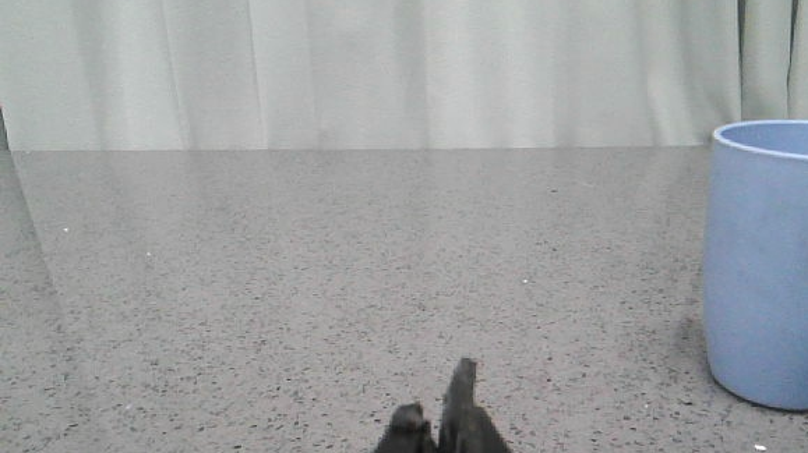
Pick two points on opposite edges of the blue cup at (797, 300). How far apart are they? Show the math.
Real size ≈ 12.1 cm
Edge pixels: (797, 120), (797, 410)
Apparent size = 410 - 120 = 290 px
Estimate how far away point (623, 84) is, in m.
0.74
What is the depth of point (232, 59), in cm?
72.7
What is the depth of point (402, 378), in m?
0.31
